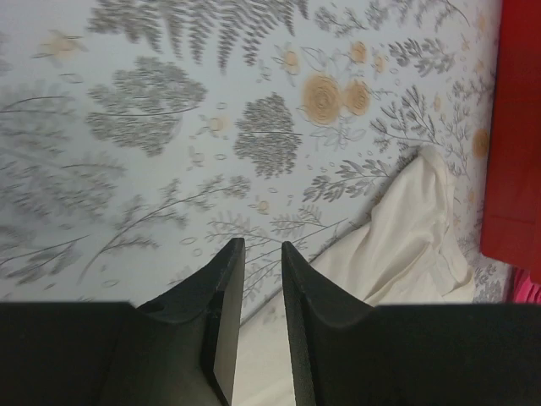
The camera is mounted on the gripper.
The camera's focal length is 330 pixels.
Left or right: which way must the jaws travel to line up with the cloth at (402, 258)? right
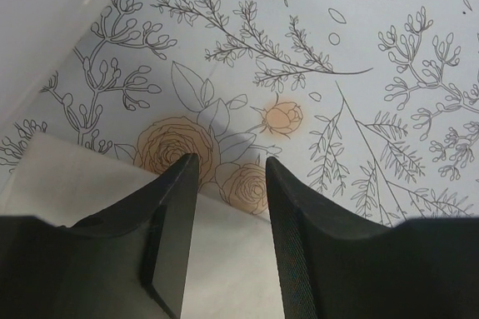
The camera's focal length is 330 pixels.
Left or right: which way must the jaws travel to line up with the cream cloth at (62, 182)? left
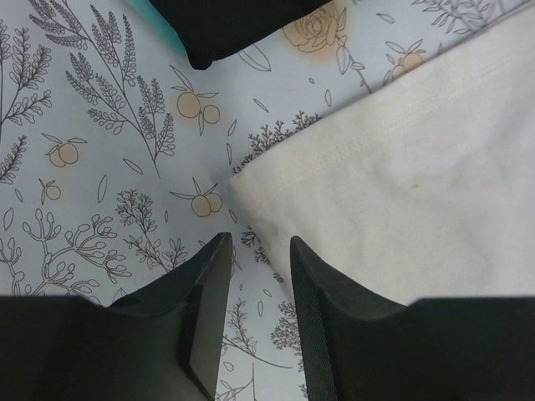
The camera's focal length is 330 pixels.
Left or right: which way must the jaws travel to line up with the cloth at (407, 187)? right
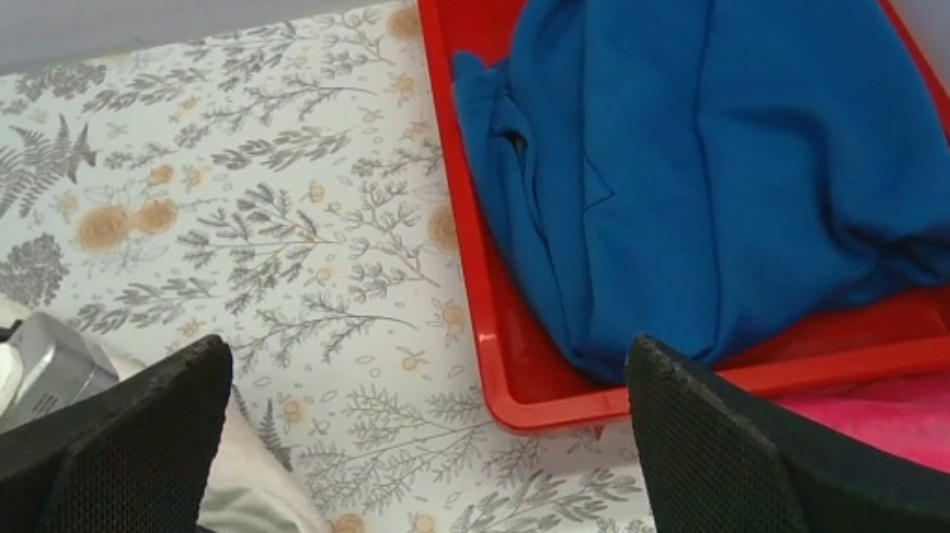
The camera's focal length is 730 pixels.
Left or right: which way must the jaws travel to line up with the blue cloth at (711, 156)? right
